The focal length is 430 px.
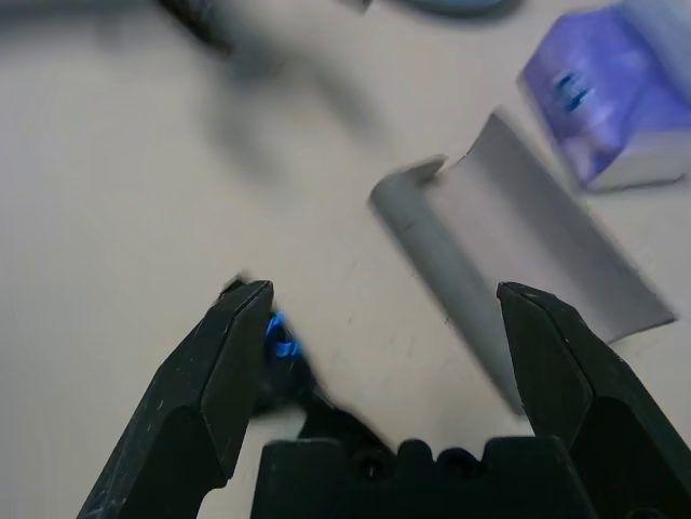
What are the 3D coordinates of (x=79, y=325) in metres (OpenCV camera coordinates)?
(-0.130, 0.033, 0.208)

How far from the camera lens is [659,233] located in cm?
31.3

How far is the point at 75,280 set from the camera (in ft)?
0.71

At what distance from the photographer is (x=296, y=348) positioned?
20.8cm

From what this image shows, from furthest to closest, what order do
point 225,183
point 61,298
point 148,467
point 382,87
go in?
point 382,87, point 225,183, point 61,298, point 148,467

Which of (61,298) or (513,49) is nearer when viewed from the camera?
(61,298)

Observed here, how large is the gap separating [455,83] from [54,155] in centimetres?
28.6

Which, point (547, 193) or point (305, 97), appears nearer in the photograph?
point (547, 193)

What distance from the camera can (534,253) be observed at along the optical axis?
0.896 feet

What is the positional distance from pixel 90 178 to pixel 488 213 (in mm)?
246

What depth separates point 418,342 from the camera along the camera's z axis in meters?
0.24

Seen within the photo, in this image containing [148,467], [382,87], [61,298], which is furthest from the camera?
[382,87]

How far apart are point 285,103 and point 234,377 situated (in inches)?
9.51

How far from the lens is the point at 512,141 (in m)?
0.25

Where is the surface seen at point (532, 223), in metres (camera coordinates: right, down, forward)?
(0.121, -0.023, 0.268)

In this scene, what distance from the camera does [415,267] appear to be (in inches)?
10.15

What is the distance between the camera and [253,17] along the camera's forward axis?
0.32 meters

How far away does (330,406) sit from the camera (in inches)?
8.36

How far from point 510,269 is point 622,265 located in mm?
61

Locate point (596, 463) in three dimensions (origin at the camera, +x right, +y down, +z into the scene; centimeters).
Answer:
(4.8, 3.8, 7.8)

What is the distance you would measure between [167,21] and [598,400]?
0.35 m

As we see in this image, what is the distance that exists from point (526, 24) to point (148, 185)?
14.45 inches
